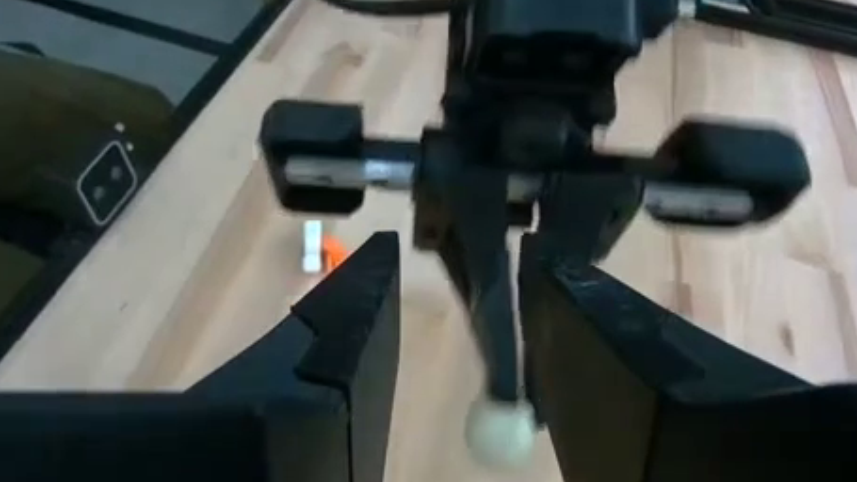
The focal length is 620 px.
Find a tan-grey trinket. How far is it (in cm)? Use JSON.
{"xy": [498, 430], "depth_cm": 18.0}
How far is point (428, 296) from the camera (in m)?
0.39
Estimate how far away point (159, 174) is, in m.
0.44
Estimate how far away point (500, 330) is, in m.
0.19
